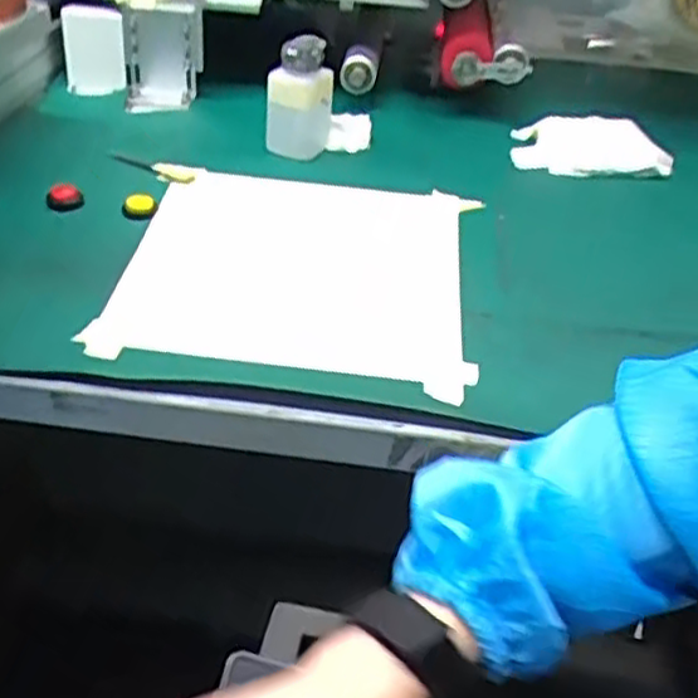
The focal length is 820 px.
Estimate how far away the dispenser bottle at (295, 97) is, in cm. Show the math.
Opposite edges: (302, 34), (298, 160)
Actual span ~ 14.2 cm
Span in the image = sqrt((302 - 298)**2 + (160 - 34)**2) = 126 px
Distance from the camera = focal length * actual span / span in the image = 820 * 14.2 / 126 = 92.4 cm
